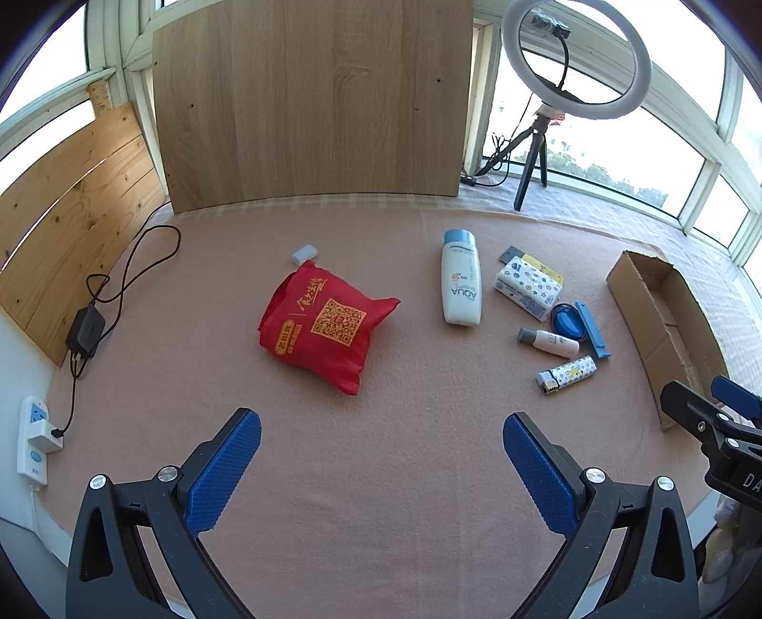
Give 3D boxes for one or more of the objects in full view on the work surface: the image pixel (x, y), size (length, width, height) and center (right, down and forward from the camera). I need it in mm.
1. red bag: [315, 321]; [112, 91, 49]; [-55, 14, 266] mm
2. white bottle: [547, 342]; [73, 16, 19]; [177, 36, 274] mm
3. white bottle: [461, 281]; [133, 44, 29]; [89, -38, 325] mm

